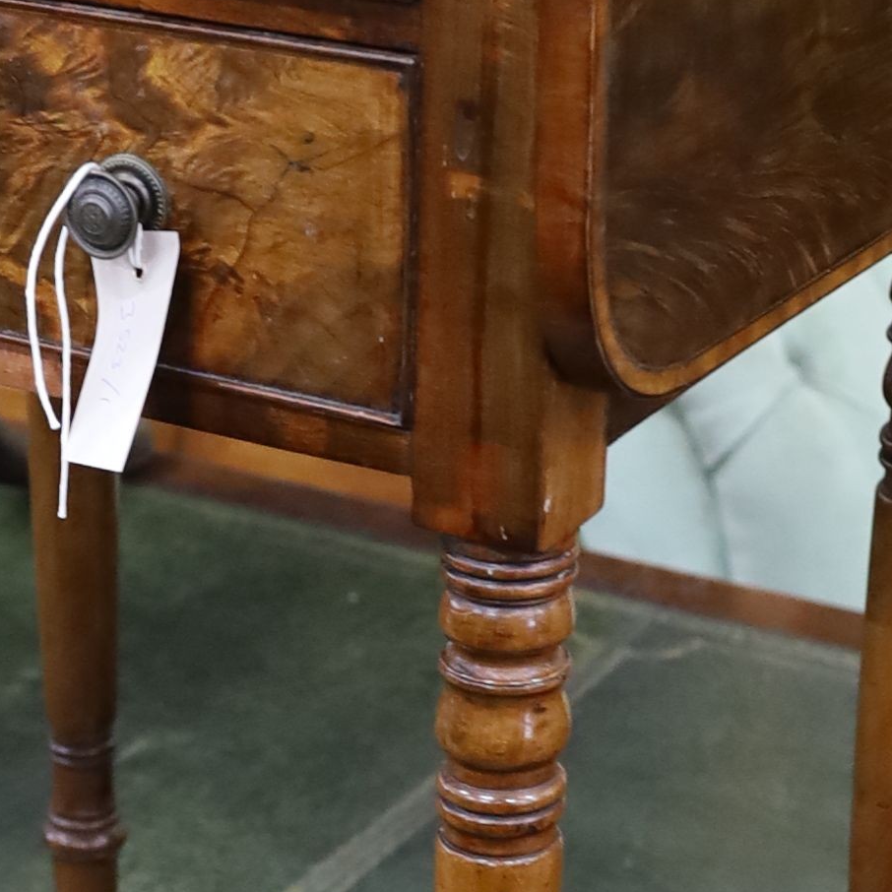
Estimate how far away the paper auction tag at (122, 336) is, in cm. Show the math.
Endpoints: (142, 230), (102, 469)
Real span ≈ 7.7 cm
Span in the image = √((142 - 102)² + (469 - 230)²) = 242 px
Focal length ≈ 3030 px
Distance = focal length × real span / span in the image = 3030 × 7.7 / 242 = 96.4 cm
